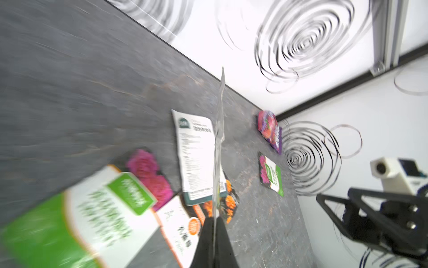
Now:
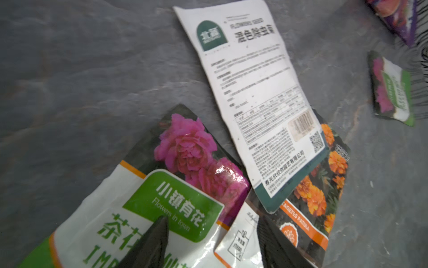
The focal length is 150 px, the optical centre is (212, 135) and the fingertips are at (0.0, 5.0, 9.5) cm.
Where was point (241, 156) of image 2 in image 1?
[182, 175]
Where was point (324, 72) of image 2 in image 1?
[234, 155]
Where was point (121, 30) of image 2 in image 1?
[149, 115]
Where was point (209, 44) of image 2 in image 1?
[182, 126]
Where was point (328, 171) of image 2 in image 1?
[224, 204]
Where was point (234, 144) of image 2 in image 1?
[180, 168]
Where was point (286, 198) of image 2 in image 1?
[198, 204]
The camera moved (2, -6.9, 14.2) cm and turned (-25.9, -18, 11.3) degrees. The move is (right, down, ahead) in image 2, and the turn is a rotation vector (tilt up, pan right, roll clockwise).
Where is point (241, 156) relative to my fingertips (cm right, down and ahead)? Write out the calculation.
Match in image 1: (182, 175)
Lens distortion: small, but non-square pixels can throw off triangulation
Depth ~ 12.6 cm
Right of the camera ~ 2.4 cm
Down from the camera ~ 1.6 cm
Offset = (right, down, depth) - fingertips = (2.4, 1.6, 12.6) - (0.0, 5.0, 9.5) = (2.4, -3.4, 3.1) cm
Would closing now pinch that exact spot? no
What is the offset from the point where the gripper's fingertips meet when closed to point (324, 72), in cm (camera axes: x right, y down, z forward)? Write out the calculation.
Match in image 1: (234, 155)
Lens distortion: small
With the camera's turn undone = (234, 155) rotated by (25.9, 18, -11.3) degrees = (286, 73)
Parallax in x = 286 - 324 = -38 px
Pixels from centre = 286 - 212 = 74 px
Depth = (focal length * move right - pixels from centre * move ahead) / parallax = (150 * 2 - 74 * 14.2) / (-38) = (300 - 1050.8) / (-38) = -750.8 / (-38) = 19.8 cm
Right of the camera ~ 14.9 cm
Down from the camera ~ -7.8 cm
Offset = (right, down, depth) - fingertips = (14.9, -7.8, 19.8) - (0.0, 5.0, 9.5) = (14.9, -12.8, 10.3) cm
Would closing now pinch that exact spot? no
